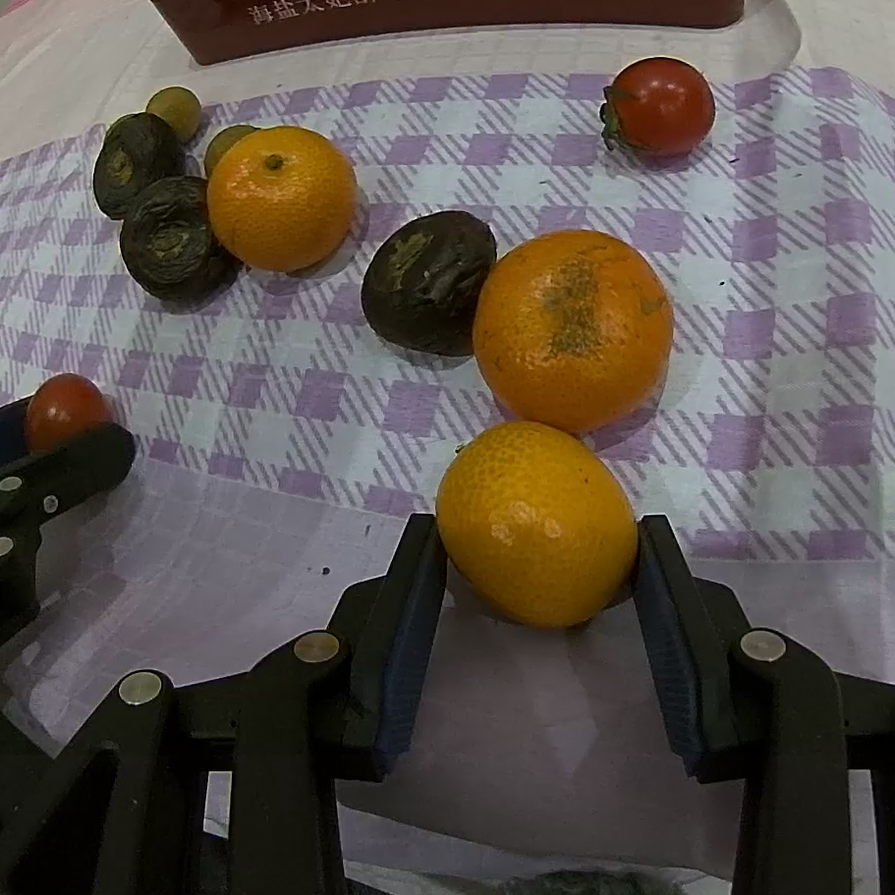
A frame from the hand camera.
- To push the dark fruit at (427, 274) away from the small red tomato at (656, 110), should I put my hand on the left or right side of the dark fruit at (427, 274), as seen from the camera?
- right
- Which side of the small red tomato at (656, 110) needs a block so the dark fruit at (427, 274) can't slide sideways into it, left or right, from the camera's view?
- left
